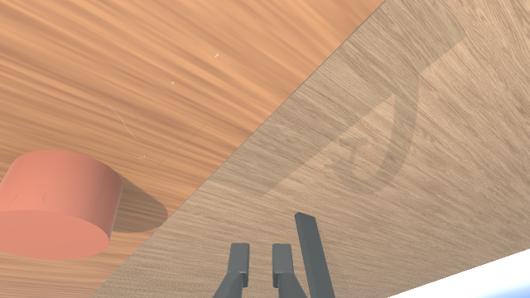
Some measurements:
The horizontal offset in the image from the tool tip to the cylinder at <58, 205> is 9.2 cm left.
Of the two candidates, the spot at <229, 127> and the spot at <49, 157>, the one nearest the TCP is the spot at <229, 127>.
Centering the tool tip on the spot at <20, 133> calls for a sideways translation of 11.4 cm left.
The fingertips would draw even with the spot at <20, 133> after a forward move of 1.3 cm.
